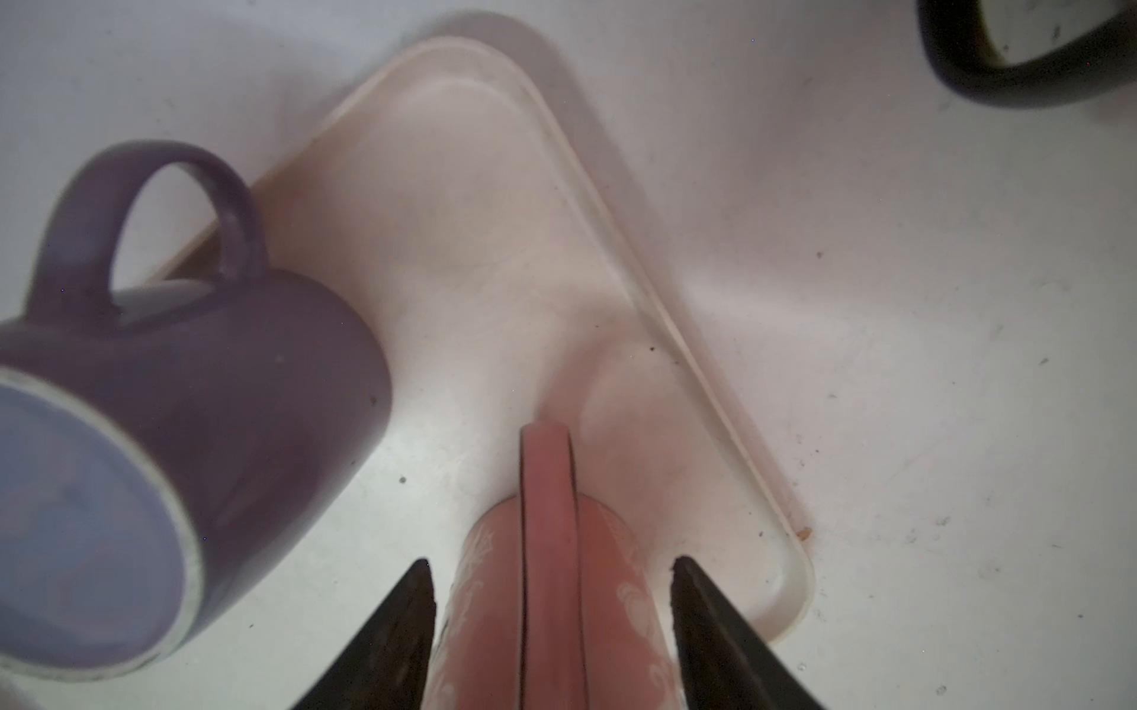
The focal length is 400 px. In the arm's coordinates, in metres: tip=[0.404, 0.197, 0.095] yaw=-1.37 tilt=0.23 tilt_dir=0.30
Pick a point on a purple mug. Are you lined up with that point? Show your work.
Purple mug: at (195, 403)
Going straight down, the gripper lands at: (541, 542)
Gap right in the picture ≈ -0.074 m
Gap up in the picture ≈ 0.041 m
Picture right, in the arm's axes = (cos(yaw), sin(yaw)) = (cos(-1.37), sin(-1.37)) = (0.199, -0.980)
Picture up, in the arm's axes = (-sin(yaw), cos(yaw)) = (0.980, 0.199)
Move = gap right * picture right + gap up * picture up = -0.074 * (0.199, -0.980) + 0.041 * (0.980, 0.199) = (0.025, 0.081) m
New position = tip + move = (0.404, 0.197) + (0.025, 0.081) = (0.429, 0.278) m
Length of the move = sqrt(0.025^2 + 0.081^2) = 0.085 m
Lined up (within 0.02 m)? 0.085 >= 0.02, so no
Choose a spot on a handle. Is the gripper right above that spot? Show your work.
Handle: at (80, 279)
Going straight down, the gripper lands at: (541, 542)
Gap right in the picture ≈ -0.098 m
Gap up in the picture ≈ 0.065 m
Picture right, in the arm's axes = (cos(yaw), sin(yaw)) = (cos(-1.37), sin(-1.37)) = (0.199, -0.980)
Picture up, in the arm's axes = (-sin(yaw), cos(yaw)) = (0.980, 0.199)
Move = gap right * picture right + gap up * picture up = -0.098 * (0.199, -0.980) + 0.065 * (0.980, 0.199) = (0.044, 0.109) m
New position = tip + move = (0.404, 0.197) + (0.044, 0.109) = (0.448, 0.306) m
Length of the move = sqrt(0.044^2 + 0.109^2) = 0.118 m
Lined up (within 0.02 m)? 0.118 >= 0.02, so no
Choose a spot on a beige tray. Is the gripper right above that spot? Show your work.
Beige tray: at (436, 205)
Going straight down, the gripper lands at: (541, 542)
Gap right in the picture ≈ -0.040 m
Gap up in the picture ≈ 0.086 m
Picture right, in the arm's axes = (cos(yaw), sin(yaw)) = (cos(-1.37), sin(-1.37)) = (0.199, -0.980)
Picture up, in the arm's axes = (-sin(yaw), cos(yaw)) = (0.980, 0.199)
Move = gap right * picture right + gap up * picture up = -0.040 * (0.199, -0.980) + 0.086 * (0.980, 0.199) = (0.076, 0.056) m
New position = tip + move = (0.404, 0.197) + (0.076, 0.056) = (0.480, 0.253) m
Length of the move = sqrt(0.076^2 + 0.056^2) = 0.094 m
Lined up (within 0.02 m)? 0.094 >= 0.02, so no
